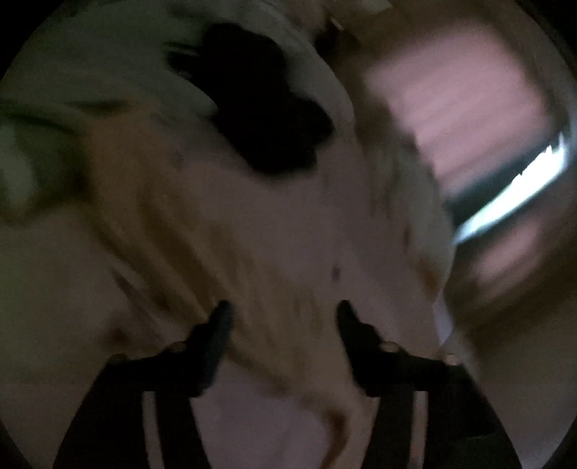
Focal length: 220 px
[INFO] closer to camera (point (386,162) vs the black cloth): The black cloth
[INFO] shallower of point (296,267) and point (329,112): Point (296,267)
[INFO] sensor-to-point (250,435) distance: 12.1cm
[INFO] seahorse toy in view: No
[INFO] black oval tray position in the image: Not in frame
